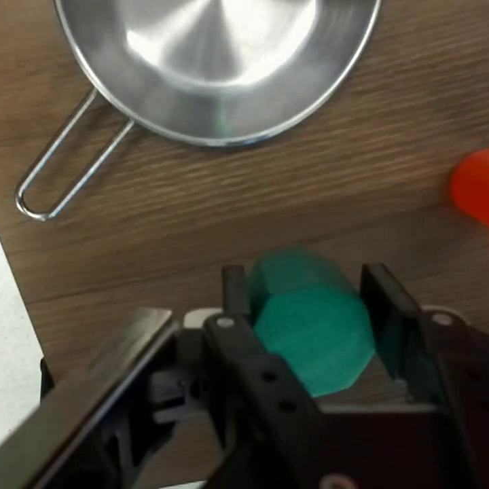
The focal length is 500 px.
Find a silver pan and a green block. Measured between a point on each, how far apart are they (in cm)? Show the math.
Silver pan: at (216, 70), depth: about 23.6 cm
Green block: at (312, 324), depth: about 14.9 cm
Offset across the image: about 11.1 cm
Depth offset = 23.6 - 14.9 = 8.7 cm
Distance = sqrt(offset across the image^2 + depth offset^2) = sqrt(11.1^2 + 8.7^2) = 14.1 cm
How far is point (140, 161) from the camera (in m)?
0.252
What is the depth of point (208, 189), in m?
0.256
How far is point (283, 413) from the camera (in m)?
0.086
